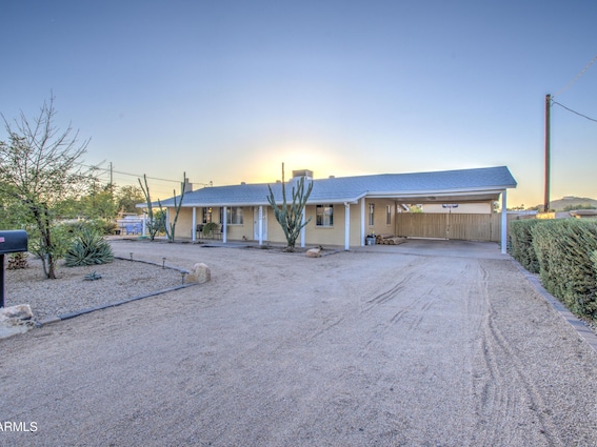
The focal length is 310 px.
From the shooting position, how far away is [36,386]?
107 inches

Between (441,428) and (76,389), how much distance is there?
2912 mm

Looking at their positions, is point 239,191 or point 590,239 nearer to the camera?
point 590,239

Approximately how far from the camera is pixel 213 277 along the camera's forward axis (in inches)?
316

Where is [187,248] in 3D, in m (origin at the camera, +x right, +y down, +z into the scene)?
(-5.61, 1.28, 15.80)

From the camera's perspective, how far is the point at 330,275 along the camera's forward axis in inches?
334

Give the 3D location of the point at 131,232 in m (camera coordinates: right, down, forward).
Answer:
(-15.77, 0.88, 29.33)

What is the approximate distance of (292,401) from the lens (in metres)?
2.44

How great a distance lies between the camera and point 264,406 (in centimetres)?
236

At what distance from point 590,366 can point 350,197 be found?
39.2ft

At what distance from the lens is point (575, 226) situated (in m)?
4.95

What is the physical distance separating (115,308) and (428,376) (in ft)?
16.1

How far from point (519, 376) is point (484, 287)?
455 cm

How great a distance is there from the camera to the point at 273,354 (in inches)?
131

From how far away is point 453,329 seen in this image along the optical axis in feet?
13.7

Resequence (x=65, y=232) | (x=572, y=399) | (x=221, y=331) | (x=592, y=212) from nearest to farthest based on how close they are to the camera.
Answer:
1. (x=572, y=399)
2. (x=221, y=331)
3. (x=65, y=232)
4. (x=592, y=212)

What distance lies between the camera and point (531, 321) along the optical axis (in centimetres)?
457

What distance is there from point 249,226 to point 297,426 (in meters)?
17.6

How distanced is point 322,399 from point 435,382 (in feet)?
3.49

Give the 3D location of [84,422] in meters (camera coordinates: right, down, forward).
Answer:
(-1.50, 1.40, 2.19)

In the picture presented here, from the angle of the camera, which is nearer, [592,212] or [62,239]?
[62,239]

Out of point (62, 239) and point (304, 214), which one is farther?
point (304, 214)

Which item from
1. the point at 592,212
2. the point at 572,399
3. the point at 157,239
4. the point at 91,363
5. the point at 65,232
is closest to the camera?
the point at 572,399
